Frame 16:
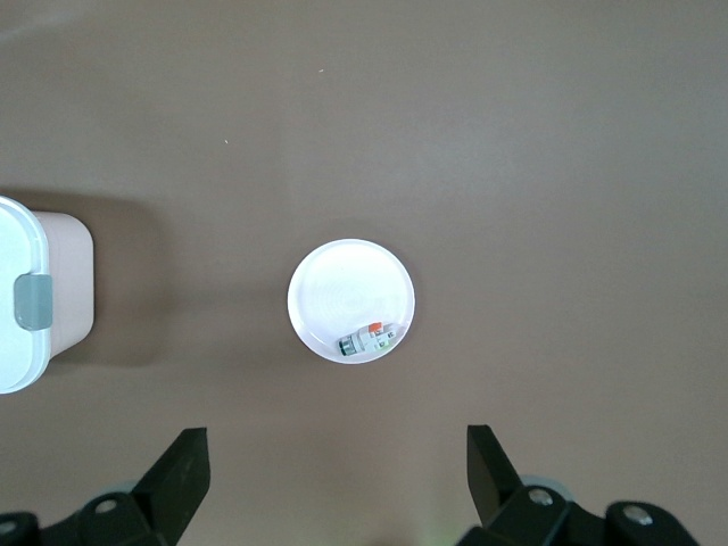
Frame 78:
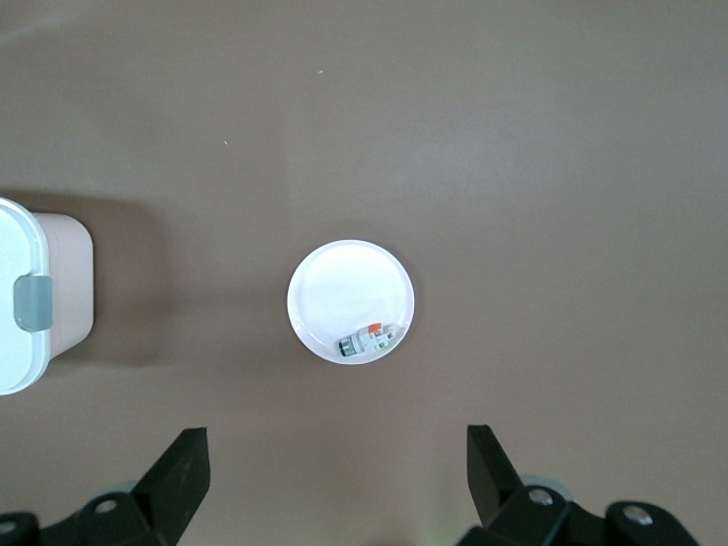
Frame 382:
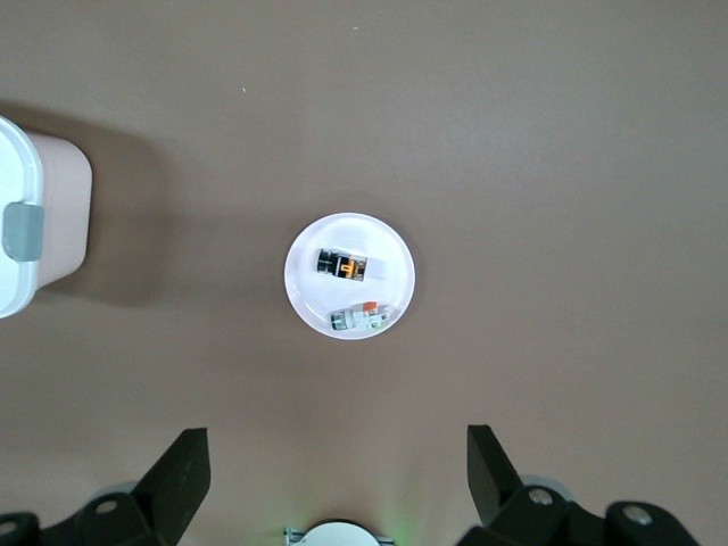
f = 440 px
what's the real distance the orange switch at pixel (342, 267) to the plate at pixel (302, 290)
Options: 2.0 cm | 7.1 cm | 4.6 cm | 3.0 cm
7.1 cm

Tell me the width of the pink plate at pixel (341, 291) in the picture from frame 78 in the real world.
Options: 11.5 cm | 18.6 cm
18.6 cm

